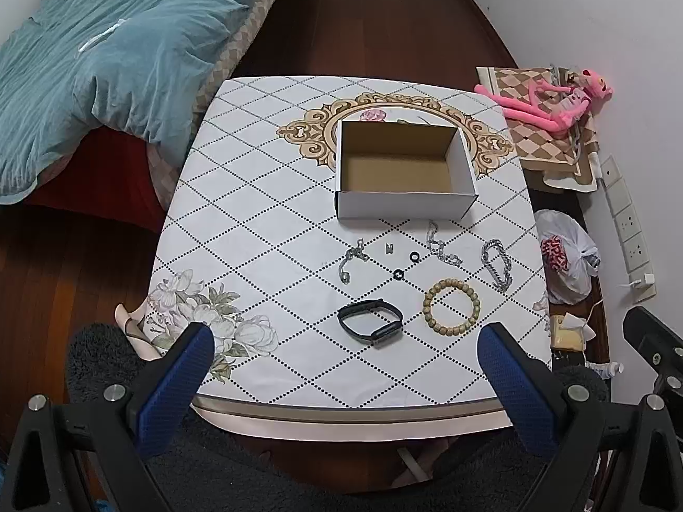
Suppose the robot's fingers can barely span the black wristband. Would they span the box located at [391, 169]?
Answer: no
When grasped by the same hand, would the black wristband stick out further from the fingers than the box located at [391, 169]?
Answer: no
